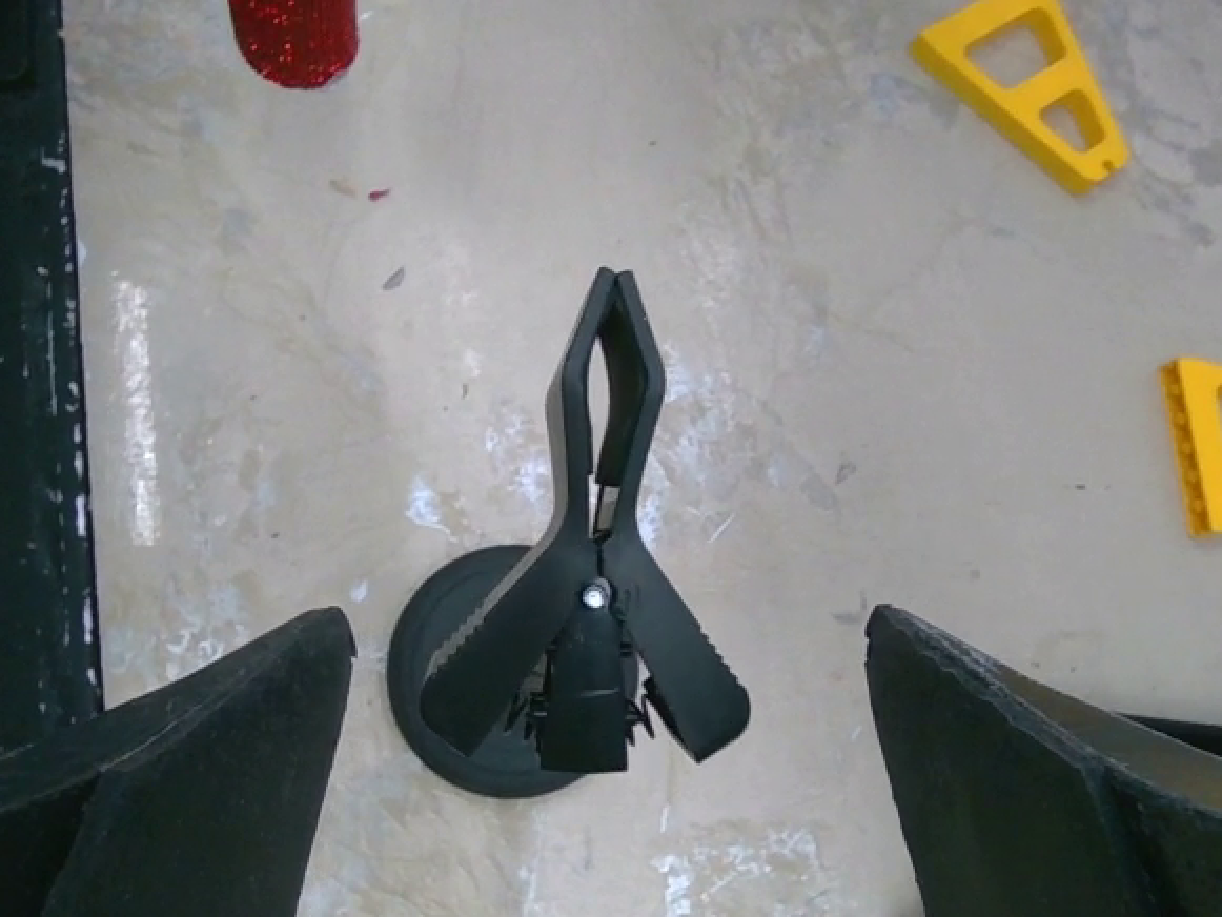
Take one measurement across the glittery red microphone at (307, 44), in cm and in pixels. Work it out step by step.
Actual size ≈ 3.6 cm
Opposite edges: (238, 44), (358, 44)
Apparent size = 358 - 238 = 120 px
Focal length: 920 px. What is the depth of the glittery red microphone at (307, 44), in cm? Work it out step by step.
Depth = focal length × actual size / apparent size = 920 × 3.6 / 120 = 27.6 cm
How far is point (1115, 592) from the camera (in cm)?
46.4
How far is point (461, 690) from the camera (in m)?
0.139
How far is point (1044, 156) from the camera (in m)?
0.506
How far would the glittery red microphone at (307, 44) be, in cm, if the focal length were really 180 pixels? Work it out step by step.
Depth = focal length × actual size / apparent size = 180 × 3.6 / 120 = 5.4 cm
